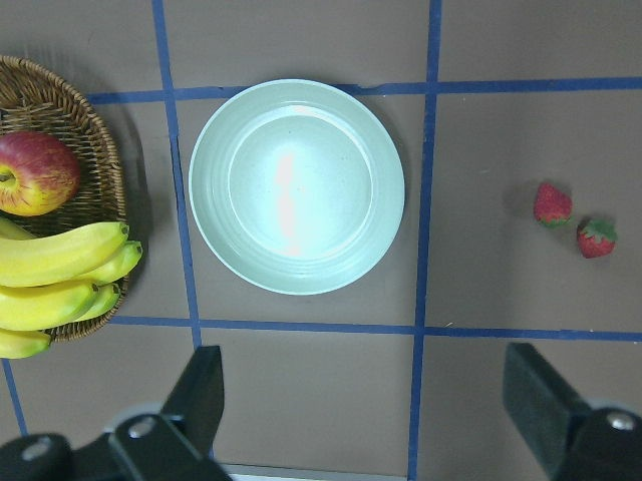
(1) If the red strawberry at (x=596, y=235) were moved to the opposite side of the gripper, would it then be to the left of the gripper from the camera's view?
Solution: yes
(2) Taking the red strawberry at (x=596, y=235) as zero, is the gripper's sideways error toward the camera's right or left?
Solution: left
